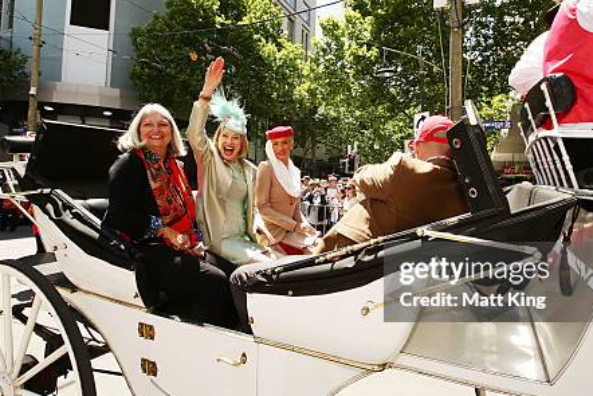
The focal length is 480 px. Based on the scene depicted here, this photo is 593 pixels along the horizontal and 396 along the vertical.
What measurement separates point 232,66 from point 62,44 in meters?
7.85

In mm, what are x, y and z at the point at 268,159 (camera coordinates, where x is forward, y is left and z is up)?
(3951, 223, 318)

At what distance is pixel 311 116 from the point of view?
122 feet

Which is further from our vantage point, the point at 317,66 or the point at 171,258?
the point at 317,66

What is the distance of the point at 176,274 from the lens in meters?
2.18

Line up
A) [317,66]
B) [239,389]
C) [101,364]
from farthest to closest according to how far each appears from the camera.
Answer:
[317,66] → [101,364] → [239,389]

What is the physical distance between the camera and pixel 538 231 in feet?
4.38

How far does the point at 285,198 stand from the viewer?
153 inches

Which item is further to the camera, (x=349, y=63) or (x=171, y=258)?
(x=349, y=63)

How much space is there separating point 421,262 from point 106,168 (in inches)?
94.4

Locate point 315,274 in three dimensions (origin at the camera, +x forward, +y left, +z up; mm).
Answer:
(1617, -66, -255)

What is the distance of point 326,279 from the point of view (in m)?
1.60

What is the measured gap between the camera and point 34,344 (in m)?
4.13

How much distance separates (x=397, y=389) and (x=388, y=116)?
1795 cm

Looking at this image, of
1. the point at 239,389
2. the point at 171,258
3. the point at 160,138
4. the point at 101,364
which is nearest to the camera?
the point at 239,389

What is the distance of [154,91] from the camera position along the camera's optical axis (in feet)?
70.1

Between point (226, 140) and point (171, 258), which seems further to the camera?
point (226, 140)

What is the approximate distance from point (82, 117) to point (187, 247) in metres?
21.7

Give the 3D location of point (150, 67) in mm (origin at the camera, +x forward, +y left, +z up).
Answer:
(21258, 6357, 5697)

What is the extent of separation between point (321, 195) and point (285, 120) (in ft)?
43.7

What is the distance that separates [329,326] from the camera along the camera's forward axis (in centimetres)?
161

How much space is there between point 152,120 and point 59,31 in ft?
74.3

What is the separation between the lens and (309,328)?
1.65 metres
